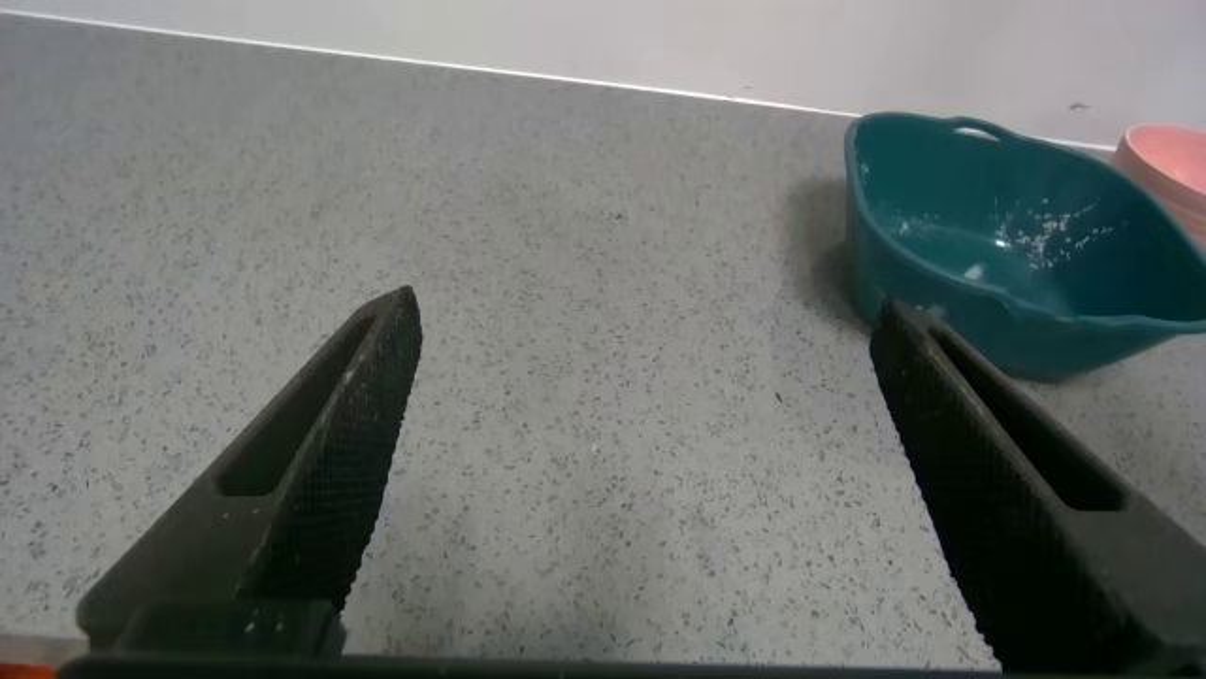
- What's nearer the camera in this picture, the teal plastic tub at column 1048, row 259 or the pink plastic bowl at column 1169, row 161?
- the teal plastic tub
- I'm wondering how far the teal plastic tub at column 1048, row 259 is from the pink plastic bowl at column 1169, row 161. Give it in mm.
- 216mm
